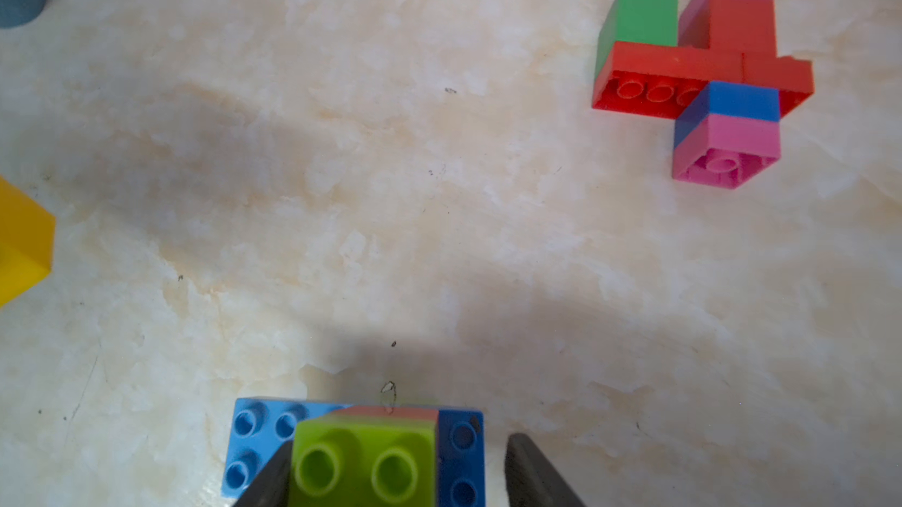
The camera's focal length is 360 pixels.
Would the gripper still be short of the long blue brick @ (x=259, y=445) after advancing 0.035 m in the direction it points? -> No.
Quick one: lateral offset from the jaws to the lime brick @ (x=359, y=502)? No need to be exact. -> 0.01 m left.
So is the long blue brick @ (x=259, y=445) left of the fingers, or right of them? -> Left.
